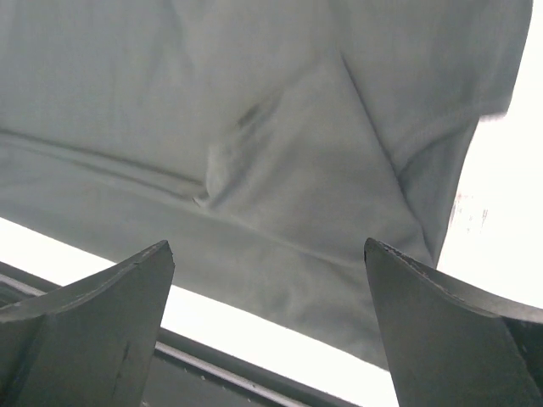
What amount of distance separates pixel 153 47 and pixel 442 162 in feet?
0.802

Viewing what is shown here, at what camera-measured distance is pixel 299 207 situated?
0.252m

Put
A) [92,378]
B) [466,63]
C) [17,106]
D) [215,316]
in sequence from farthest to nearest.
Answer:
[17,106]
[215,316]
[466,63]
[92,378]

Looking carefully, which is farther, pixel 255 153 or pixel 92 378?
pixel 255 153

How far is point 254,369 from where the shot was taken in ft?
1.001

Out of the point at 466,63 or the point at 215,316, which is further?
the point at 215,316

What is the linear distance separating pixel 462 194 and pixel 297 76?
13.5cm

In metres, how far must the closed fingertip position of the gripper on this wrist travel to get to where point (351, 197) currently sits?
0.106

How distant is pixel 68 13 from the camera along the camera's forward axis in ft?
1.047

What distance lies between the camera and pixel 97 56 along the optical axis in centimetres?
30.7

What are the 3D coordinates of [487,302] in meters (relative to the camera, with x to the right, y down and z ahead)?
(0.052, 0.023, 0.079)

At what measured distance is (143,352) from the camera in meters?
0.115

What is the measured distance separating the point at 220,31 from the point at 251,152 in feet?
0.308

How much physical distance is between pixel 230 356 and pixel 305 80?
0.254 m

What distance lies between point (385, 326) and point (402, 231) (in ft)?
0.379

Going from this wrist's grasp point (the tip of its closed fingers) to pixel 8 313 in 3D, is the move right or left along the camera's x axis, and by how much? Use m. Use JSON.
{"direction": "left", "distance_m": 0.056}

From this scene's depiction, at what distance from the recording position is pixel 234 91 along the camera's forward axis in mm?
255

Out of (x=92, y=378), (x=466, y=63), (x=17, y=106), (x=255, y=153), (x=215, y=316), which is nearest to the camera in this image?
(x=92, y=378)

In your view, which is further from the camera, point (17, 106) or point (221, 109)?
point (17, 106)

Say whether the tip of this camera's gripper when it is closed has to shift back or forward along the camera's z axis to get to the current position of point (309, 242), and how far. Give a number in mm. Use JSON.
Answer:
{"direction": "forward", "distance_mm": 106}

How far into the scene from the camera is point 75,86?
0.335 meters

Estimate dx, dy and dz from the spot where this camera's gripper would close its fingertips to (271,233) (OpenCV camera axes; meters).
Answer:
(0.001, 0.003, 0.118)

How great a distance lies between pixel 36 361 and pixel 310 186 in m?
0.202

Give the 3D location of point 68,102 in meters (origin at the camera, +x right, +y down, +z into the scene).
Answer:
(-0.216, -0.113, 0.346)

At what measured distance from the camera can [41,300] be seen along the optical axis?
8.2 centimetres

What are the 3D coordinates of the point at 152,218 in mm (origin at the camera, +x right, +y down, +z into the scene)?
(-116, 10, 320)

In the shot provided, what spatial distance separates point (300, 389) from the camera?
288 millimetres
